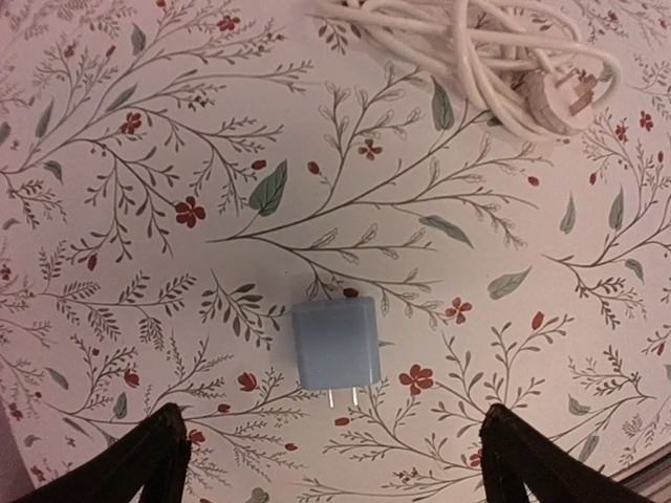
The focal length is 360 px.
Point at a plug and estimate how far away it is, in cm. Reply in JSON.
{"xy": [333, 330], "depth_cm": 16.9}
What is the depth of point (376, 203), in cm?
19.3
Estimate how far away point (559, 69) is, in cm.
18.9
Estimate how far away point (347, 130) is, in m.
0.194
